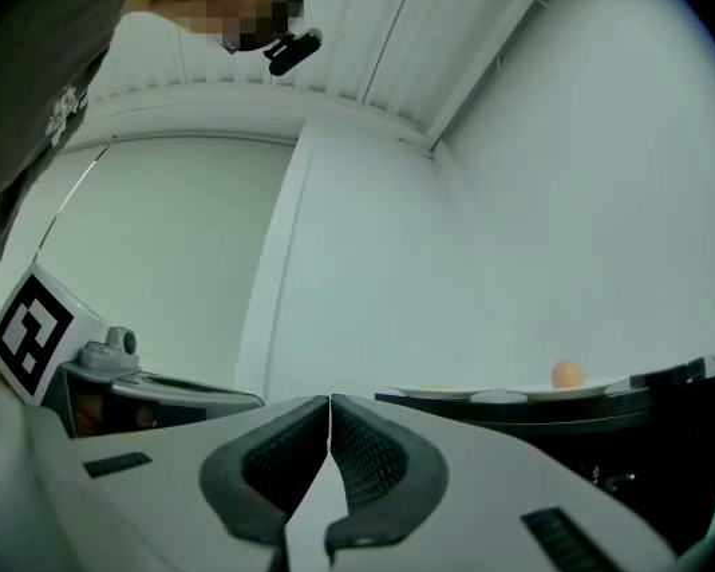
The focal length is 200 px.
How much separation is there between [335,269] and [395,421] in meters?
0.733

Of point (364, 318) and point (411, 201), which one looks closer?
point (364, 318)

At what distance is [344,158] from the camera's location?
1.092 metres

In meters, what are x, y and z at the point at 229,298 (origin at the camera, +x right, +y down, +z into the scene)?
(-0.569, 0.050, 0.803)

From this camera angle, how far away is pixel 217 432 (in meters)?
0.052

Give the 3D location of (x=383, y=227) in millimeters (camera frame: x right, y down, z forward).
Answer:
(127, -282, 963)

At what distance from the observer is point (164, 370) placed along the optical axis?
590 millimetres

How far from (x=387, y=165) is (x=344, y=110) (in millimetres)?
564

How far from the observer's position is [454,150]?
4.175 feet

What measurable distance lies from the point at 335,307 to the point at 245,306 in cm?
42.2

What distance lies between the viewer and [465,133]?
3.868ft

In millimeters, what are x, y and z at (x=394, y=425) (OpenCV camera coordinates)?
(16, 55, 71)

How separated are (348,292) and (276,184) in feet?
2.821

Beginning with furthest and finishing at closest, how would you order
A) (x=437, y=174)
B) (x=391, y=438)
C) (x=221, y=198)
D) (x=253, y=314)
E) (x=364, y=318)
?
(x=437, y=174)
(x=221, y=198)
(x=364, y=318)
(x=253, y=314)
(x=391, y=438)

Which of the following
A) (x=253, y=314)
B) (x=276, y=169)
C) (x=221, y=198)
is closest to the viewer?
(x=253, y=314)

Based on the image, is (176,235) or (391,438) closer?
(391,438)

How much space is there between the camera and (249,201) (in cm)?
101.0

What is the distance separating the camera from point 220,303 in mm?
779

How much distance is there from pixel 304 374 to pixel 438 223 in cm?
103.8

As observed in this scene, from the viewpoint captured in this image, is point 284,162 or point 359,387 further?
point 284,162

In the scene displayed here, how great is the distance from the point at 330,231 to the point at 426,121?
4.464ft

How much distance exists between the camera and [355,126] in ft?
4.287

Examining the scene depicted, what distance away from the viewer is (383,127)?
52.70 inches
